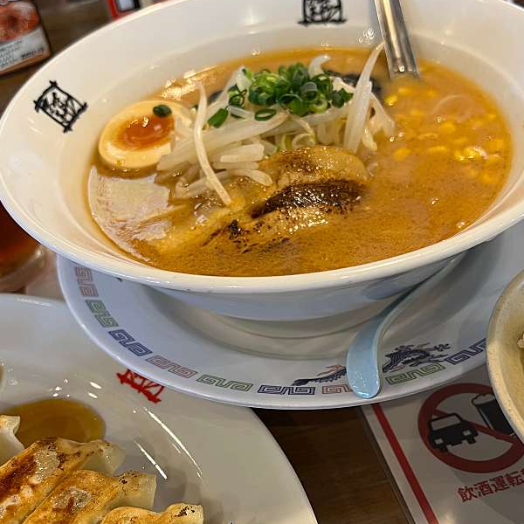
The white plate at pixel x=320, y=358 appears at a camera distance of 13.4 in.
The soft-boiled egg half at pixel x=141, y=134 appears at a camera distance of 16.8 in.
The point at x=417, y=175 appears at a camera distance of 15.8 in.
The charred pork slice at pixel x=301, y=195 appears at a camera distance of 15.2 in.
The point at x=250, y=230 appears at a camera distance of 15.0 in.
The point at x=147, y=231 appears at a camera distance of 15.5 in.
